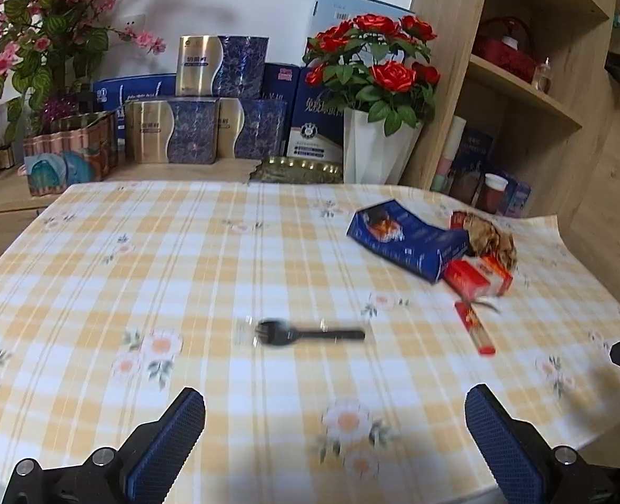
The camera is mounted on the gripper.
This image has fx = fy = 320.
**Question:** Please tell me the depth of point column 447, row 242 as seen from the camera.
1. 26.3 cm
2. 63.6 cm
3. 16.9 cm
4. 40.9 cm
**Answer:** 4

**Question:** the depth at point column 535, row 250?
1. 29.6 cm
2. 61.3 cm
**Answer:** 2

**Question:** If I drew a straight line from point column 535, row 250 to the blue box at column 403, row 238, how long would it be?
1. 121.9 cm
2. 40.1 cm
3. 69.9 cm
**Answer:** 2

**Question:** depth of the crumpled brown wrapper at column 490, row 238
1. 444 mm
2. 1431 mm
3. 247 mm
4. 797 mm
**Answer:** 1

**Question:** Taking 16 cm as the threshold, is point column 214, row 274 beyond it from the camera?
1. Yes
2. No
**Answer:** 1

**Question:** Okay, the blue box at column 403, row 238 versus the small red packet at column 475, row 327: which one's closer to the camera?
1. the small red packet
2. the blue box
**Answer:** 1

